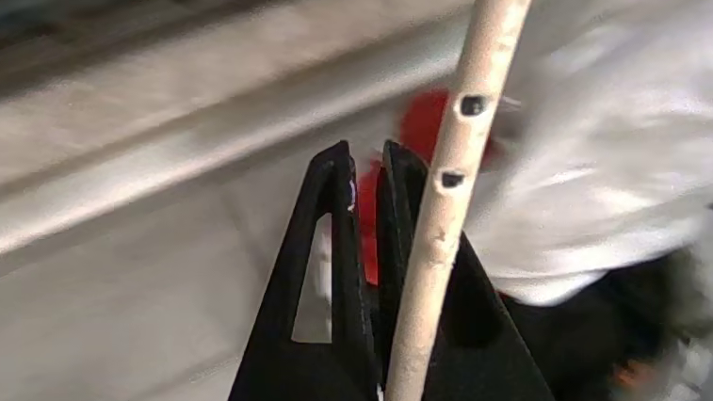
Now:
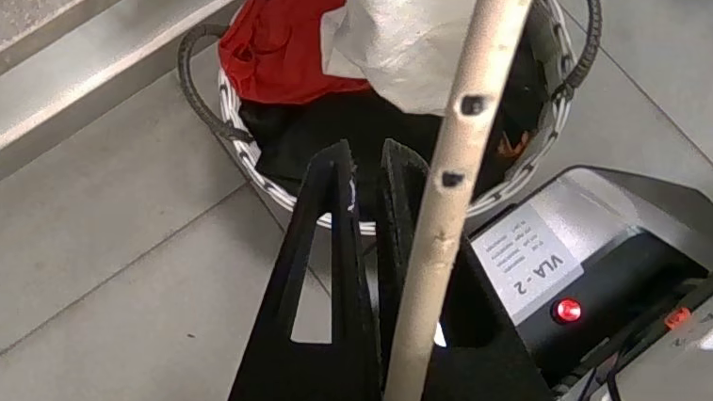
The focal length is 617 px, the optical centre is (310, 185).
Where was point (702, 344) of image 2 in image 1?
out of view
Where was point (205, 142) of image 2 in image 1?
[251, 268]
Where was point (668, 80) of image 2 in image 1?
out of view
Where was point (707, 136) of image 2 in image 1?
out of view
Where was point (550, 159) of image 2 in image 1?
hidden
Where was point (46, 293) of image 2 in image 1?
out of view
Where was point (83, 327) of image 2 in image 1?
out of view
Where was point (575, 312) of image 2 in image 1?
out of view
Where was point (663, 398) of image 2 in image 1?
out of view
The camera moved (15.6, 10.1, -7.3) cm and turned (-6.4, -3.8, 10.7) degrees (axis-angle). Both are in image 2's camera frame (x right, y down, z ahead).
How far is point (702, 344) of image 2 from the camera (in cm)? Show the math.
Match in image 1: out of view, so can't triangulate
Depth by eye ≈ 40.3 cm
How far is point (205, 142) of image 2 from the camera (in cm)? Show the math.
Match in image 1: (251, 268)
Lens distortion: small
Corrected for the turn = (251, 268) rotated by (6.4, 3.8, -10.7) degrees = (302, 204)
Shift in x = 302 − 205 = 97 px
Pixels from centre = 302 − 310 = -8 px
Depth = (focal length × move right − pixels from centre × move ahead) / shift = (617 × 15.6 − (-8) × (-7.3)) / 97 = (9625.2 − 58.4) / 97 = 9566.8 / 97 = 98.6 cm
